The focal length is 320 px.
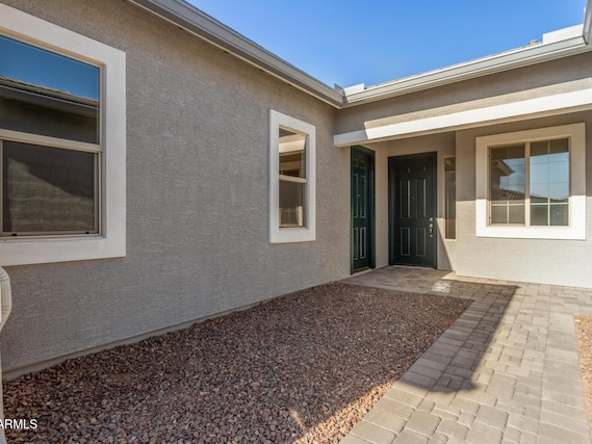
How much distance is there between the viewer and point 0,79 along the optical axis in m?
2.55

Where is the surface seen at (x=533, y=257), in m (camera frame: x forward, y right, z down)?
(6.08, 4.50, 0.67)

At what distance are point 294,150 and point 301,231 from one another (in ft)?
4.56

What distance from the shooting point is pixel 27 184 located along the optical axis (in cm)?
269

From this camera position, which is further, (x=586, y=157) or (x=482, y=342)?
(x=586, y=157)

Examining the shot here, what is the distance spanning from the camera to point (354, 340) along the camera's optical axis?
3441 mm

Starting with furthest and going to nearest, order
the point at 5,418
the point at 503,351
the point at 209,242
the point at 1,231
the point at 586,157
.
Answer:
the point at 586,157
the point at 209,242
the point at 503,351
the point at 1,231
the point at 5,418

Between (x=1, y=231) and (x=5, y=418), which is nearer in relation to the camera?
(x=5, y=418)

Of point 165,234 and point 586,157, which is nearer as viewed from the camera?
point 165,234

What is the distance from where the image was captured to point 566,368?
279 cm

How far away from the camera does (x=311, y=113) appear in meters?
5.74

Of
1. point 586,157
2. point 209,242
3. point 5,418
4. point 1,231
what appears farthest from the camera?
point 586,157

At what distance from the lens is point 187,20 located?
3388 mm

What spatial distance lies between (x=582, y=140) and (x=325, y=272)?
16.5 ft

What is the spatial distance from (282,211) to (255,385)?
3.06 metres

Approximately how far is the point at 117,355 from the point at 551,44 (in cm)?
609

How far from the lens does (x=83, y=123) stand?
3001mm

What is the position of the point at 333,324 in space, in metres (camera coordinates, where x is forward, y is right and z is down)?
(3.92, 0.46, 1.26)

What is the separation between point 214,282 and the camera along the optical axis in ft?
13.3

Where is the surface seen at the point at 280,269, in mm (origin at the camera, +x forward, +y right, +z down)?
(5102, -247, 758)

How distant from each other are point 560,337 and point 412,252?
4.63 meters

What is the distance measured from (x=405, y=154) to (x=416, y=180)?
2.32 feet

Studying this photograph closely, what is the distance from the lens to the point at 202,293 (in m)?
3.92
